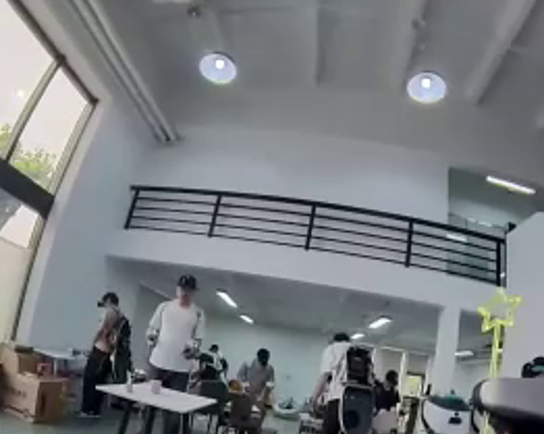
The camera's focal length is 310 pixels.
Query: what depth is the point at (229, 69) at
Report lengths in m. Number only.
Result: 4.53
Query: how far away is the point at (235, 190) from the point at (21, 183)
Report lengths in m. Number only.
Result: 3.00
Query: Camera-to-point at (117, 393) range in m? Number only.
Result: 1.69
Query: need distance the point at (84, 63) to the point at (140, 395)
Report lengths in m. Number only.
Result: 4.34
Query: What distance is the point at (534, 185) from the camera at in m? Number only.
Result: 4.97
